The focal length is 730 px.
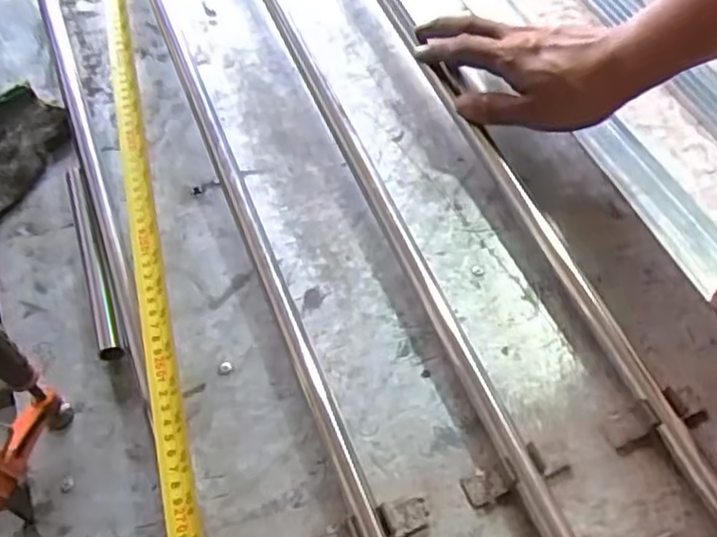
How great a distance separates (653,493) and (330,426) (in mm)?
205

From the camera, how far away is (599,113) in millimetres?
548

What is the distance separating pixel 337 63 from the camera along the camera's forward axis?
2.229 feet

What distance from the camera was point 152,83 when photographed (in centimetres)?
68.3

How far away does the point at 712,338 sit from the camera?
0.51m

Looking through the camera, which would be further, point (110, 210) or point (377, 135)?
point (377, 135)

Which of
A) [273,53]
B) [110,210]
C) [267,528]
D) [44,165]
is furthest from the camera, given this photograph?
[273,53]

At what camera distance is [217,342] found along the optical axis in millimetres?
519

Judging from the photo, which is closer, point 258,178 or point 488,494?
point 488,494

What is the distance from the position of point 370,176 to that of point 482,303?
4.97 inches

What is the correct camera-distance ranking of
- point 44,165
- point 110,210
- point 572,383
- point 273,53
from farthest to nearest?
1. point 273,53
2. point 44,165
3. point 110,210
4. point 572,383

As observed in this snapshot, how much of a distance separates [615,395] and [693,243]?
1234mm

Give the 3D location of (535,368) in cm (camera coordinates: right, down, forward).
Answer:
(12.3, 6.9, 50.4)

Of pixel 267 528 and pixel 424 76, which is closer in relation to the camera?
pixel 267 528

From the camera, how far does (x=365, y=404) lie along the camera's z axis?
490 millimetres

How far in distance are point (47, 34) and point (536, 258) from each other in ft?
1.67

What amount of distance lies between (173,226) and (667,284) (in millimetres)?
380

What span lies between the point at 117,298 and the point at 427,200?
248 mm

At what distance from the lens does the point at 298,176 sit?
60.4 cm

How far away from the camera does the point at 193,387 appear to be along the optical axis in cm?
50.3

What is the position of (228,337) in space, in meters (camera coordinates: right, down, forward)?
(-0.093, 0.050, 0.521)

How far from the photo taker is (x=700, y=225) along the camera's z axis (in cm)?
163.0

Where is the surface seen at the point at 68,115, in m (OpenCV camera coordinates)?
(-0.246, -0.129, 0.617)
